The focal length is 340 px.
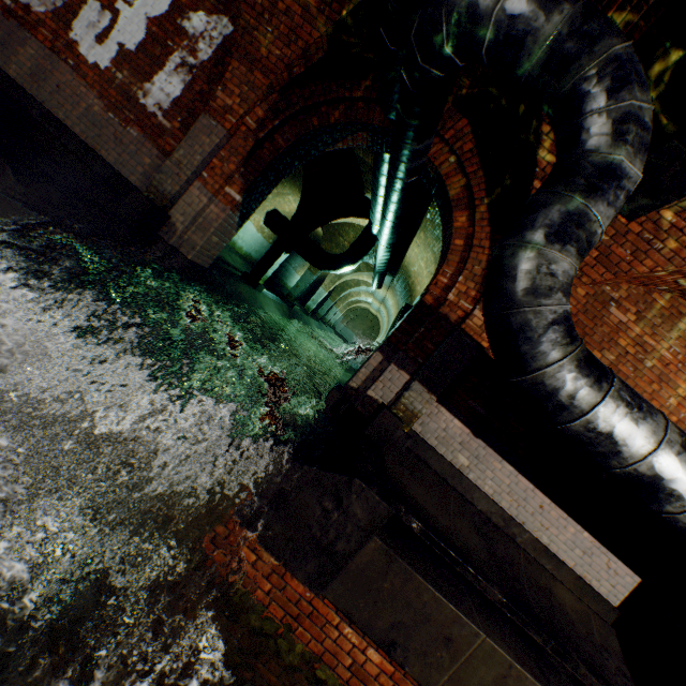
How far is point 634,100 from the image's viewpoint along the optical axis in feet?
8.09

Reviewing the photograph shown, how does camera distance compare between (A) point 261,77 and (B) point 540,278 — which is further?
(A) point 261,77

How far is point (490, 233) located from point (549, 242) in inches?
109

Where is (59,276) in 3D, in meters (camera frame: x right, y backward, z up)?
(-2.54, -3.08, 0.60)

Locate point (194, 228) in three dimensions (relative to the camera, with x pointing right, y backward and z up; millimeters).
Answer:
(-2365, -5465, 1819)

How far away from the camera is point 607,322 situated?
5059mm

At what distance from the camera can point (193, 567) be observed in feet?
9.57

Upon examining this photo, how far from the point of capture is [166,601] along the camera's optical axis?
311 cm

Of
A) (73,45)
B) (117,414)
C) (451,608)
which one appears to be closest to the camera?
(451,608)

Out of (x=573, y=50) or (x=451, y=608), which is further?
(x=451, y=608)

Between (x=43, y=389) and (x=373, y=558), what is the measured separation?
3532 millimetres

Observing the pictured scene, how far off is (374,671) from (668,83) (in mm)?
5635

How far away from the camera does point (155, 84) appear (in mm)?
5449

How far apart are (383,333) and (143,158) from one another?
24.9m

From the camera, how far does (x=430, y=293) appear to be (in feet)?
17.3

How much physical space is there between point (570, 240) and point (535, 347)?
32.1 inches

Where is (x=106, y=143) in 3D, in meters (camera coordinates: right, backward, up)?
(-3.78, -5.49, 3.20)

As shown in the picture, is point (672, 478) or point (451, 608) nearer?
point (672, 478)

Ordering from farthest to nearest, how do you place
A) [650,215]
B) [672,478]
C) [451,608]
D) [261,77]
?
[261,77], [650,215], [451,608], [672,478]

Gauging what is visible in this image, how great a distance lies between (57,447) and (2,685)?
220 centimetres

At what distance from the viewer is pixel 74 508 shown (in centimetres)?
336

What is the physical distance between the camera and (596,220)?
8.18 feet

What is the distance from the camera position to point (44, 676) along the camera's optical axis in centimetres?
317
